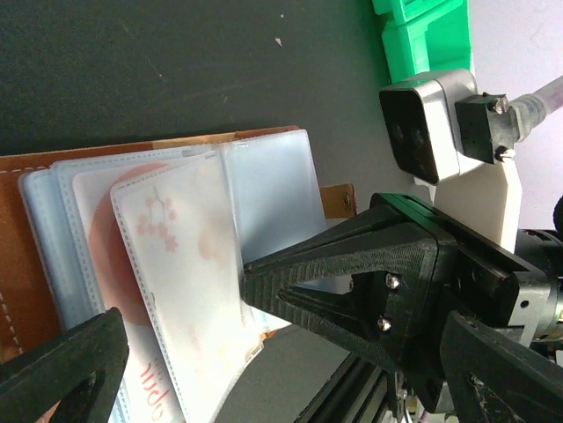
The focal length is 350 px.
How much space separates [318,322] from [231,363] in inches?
1.58

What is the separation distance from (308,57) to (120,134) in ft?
0.510

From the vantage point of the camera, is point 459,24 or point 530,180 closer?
point 459,24

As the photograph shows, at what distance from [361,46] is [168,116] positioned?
0.827ft

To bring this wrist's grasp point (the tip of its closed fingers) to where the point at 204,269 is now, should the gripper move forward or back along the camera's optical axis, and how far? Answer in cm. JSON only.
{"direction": "forward", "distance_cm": 3.3}

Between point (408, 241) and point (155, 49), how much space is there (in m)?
0.121

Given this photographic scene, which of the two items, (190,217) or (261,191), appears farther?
(261,191)

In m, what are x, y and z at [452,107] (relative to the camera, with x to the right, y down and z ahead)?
(0.062, -0.038, 0.124)

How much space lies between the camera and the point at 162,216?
0.370 feet

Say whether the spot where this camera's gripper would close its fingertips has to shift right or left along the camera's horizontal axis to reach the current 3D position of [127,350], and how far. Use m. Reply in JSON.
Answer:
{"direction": "left", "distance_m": 0.044}

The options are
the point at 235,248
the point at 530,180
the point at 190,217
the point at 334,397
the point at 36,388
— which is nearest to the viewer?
the point at 36,388

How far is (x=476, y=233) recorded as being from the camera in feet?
0.473

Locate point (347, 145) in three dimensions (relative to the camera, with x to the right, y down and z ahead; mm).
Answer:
(55, -56, 284)

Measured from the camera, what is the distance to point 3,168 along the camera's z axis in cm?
8.5

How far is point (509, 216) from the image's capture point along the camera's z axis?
135mm

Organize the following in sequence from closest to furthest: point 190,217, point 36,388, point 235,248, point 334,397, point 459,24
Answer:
point 36,388 < point 190,217 < point 235,248 < point 334,397 < point 459,24

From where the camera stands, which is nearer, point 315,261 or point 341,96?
point 315,261

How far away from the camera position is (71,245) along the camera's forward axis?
3.58 inches

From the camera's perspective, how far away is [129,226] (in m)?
0.102

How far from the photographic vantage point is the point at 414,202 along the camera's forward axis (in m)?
0.179

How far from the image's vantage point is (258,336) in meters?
0.159

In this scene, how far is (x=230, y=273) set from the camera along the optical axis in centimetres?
14.2

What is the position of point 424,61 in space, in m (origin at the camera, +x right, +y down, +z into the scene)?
(0.151, -0.161, 0.361)

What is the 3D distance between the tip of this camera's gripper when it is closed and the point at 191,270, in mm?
45

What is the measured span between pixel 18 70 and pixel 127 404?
0.326 feet

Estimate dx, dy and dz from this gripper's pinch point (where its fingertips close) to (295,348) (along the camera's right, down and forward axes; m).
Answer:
(0.007, 0.047, 0.110)

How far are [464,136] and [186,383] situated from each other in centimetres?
13.4
